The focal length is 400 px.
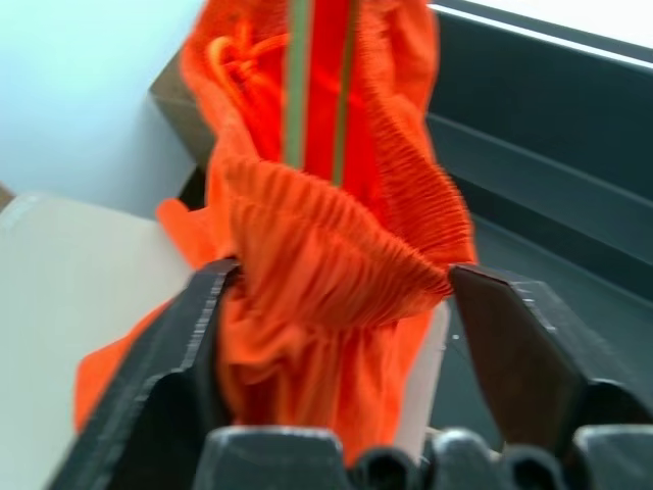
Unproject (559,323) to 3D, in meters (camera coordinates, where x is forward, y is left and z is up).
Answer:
(0.068, -0.041, -0.013)

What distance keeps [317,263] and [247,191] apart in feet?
0.06

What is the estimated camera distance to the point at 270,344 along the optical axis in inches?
3.00

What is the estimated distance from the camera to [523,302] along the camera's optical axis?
0.237ft

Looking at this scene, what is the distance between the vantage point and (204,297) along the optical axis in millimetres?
73

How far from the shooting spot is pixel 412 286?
92 mm

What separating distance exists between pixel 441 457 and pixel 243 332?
0.04m

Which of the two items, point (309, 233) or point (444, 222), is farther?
point (444, 222)

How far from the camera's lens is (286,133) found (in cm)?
10.2

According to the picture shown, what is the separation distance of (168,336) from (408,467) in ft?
0.14

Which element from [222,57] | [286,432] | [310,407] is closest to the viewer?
[286,432]

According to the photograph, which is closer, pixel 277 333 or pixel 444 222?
pixel 277 333

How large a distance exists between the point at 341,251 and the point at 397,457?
37 millimetres

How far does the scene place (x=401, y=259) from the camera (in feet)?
0.28

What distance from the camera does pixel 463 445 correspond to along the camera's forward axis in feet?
0.20

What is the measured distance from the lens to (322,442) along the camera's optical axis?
59 mm

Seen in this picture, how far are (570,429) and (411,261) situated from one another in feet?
0.13

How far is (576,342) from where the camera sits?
6.4 cm

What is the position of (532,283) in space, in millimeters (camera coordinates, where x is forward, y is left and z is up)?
(79, -42, -8)

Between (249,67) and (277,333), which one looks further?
(249,67)

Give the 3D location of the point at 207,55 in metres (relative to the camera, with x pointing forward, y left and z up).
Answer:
(0.117, 0.033, 0.055)

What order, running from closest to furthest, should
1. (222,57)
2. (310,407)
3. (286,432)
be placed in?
(286,432)
(310,407)
(222,57)
